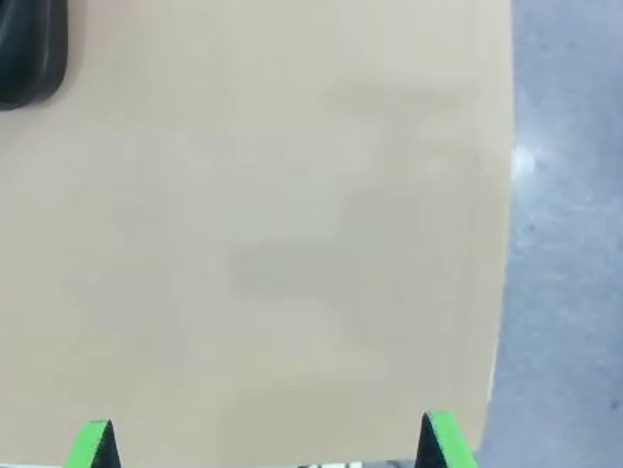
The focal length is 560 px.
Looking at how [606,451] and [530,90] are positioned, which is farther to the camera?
[606,451]

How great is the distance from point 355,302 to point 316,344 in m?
0.04

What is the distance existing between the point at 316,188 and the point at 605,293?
4.405 feet

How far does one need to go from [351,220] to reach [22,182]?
0.22 meters

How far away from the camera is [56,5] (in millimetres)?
303

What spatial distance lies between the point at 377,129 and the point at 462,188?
0.07 meters

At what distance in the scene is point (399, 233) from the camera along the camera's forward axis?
380mm

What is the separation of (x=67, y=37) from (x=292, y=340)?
25.4 cm

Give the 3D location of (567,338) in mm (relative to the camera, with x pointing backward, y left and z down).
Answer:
(-1423, -708, 275)

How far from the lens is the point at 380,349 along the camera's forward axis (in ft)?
1.29

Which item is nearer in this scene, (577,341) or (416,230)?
(416,230)

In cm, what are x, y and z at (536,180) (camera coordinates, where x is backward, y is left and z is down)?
(-134.0, -56.7, -13.8)

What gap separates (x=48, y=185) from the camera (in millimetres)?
342

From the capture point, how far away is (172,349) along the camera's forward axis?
1.223 feet

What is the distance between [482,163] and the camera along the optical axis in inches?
14.98

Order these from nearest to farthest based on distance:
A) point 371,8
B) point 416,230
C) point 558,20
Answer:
point 371,8 → point 416,230 → point 558,20

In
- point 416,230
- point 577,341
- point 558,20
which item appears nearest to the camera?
point 416,230

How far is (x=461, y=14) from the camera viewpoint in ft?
1.18

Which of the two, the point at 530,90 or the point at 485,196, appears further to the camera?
the point at 530,90

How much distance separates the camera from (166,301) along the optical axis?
366 mm

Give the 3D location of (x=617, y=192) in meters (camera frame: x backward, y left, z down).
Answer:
(-1.380, -0.834, -0.121)

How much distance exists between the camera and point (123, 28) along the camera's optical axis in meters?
0.33

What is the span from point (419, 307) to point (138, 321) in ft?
0.64
